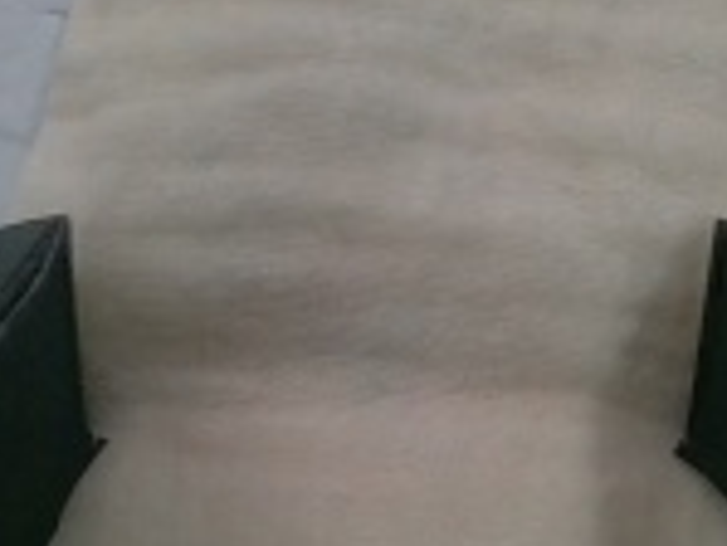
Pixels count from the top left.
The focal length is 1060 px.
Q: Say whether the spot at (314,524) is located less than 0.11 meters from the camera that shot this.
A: Yes.
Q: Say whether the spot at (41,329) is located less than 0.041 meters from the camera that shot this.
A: No.
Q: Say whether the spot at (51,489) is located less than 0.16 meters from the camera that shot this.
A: Yes.
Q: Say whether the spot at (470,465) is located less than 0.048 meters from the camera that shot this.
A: No.
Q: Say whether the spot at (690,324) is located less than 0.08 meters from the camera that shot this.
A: No.
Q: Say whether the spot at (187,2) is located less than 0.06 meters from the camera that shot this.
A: No.
